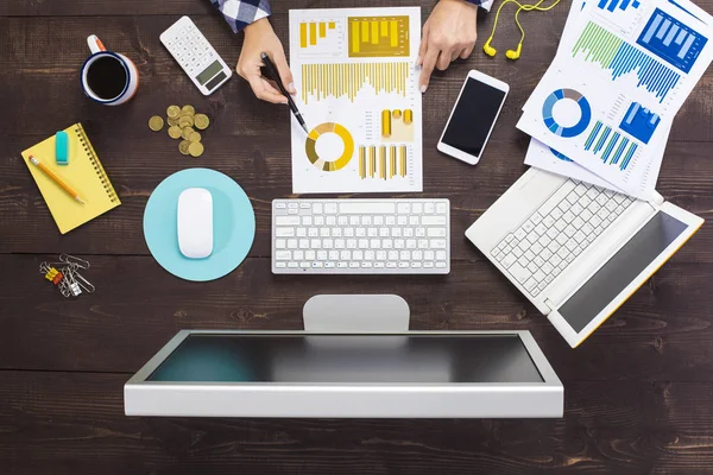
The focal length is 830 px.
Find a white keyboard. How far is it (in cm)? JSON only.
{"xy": [360, 235], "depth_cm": 129.5}
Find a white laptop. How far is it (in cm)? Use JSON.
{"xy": [578, 247], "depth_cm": 126.8}
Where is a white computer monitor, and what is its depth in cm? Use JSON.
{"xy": [348, 377], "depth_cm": 104.8}
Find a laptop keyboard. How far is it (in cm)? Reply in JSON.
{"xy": [557, 233], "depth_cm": 127.4}
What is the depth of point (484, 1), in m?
1.276
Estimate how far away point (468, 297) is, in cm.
131.7
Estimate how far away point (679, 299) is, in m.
1.313
